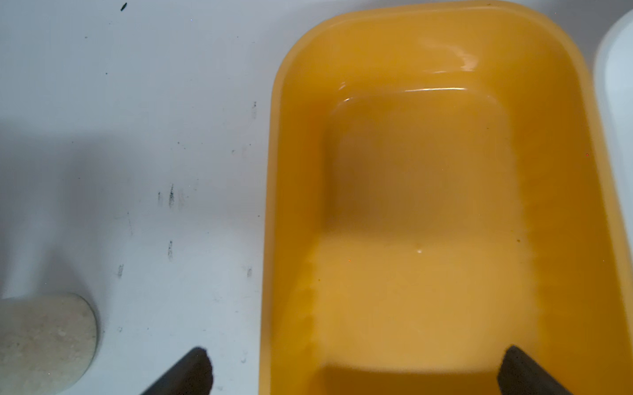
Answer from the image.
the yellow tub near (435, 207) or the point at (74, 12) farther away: point at (74, 12)
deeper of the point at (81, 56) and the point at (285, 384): point at (81, 56)
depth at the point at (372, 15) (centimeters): 16.3
